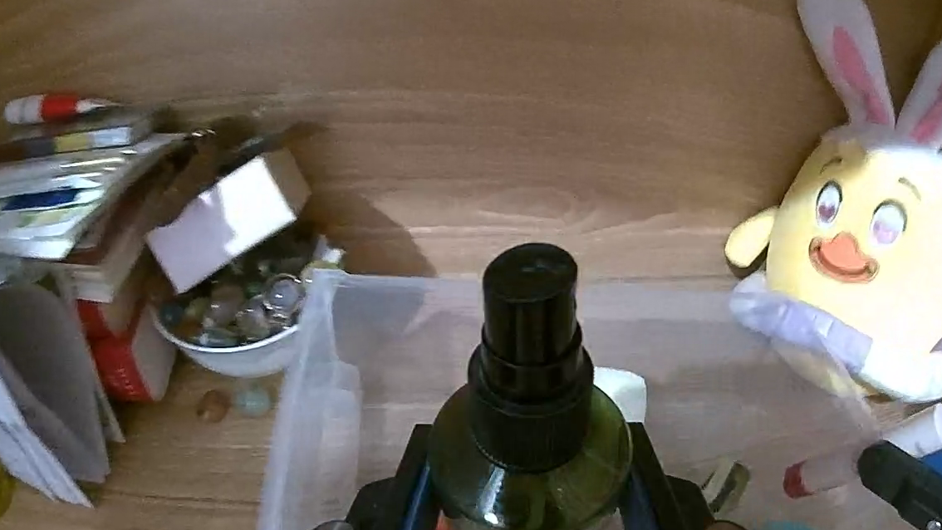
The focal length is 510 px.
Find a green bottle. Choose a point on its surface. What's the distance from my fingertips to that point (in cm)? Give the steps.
Where the fingertips would meet: pixel (529, 442), depth ~ 13.1 cm
Green bottle: pixel (528, 449), depth ~ 8.3 cm
Forward = object depth - fingertip depth = 8.3 - 13.1 = -4.8 cm
Right of the fingertips ~ 0.0 cm
Down from the fingertips ~ -1.2 cm
Straight-line distance = sqrt(forward**2 + right**2 + down**2) = sqrt((-4.8)**2 + 0.0**2 + (-1.2)**2) = 4.9 cm
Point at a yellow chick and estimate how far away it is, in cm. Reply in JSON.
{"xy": [874, 235], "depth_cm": 24.7}
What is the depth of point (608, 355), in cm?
27.2
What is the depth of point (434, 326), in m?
0.24
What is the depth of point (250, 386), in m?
0.24
